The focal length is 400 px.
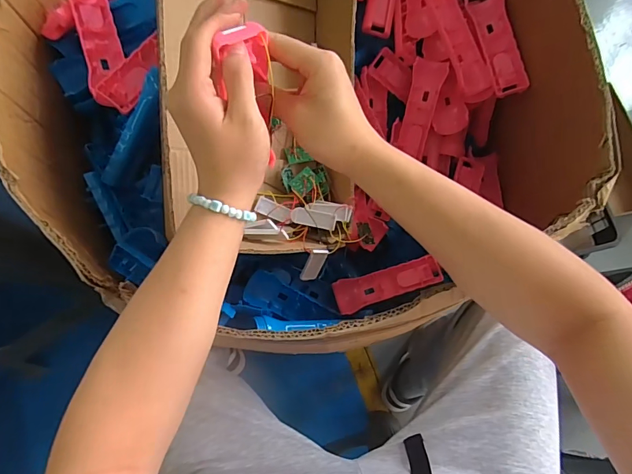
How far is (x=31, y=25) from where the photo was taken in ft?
1.67

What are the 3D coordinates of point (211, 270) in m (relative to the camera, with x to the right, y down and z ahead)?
(-0.082, 0.027, 0.323)

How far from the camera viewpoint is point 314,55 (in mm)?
316

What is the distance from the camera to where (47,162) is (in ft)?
1.60

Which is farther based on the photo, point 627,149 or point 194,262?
point 627,149

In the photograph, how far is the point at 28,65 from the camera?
0.50m

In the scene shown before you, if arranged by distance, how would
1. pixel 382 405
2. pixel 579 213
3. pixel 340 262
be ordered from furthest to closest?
pixel 382 405
pixel 340 262
pixel 579 213

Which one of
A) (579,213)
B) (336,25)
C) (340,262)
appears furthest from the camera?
(340,262)

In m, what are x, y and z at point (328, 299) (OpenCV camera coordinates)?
(0.020, 0.095, 0.600)

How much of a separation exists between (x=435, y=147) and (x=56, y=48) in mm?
539

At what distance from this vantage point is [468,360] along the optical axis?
1.844ft

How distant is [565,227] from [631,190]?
3.903 feet

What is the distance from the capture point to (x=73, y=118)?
54.9 centimetres

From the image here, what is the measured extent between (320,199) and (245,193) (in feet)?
0.71

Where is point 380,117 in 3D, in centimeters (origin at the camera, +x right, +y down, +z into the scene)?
(10.5, -19.2, 66.1)

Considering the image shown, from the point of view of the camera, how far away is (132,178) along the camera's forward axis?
54.6 cm

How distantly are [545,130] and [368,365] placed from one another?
0.74 metres

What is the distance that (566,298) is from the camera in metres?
0.29

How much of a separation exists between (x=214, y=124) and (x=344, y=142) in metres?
0.10

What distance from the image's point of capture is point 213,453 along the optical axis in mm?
487

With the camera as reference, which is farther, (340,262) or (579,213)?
(340,262)

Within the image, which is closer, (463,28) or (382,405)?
(463,28)

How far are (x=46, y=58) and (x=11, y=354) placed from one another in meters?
0.85
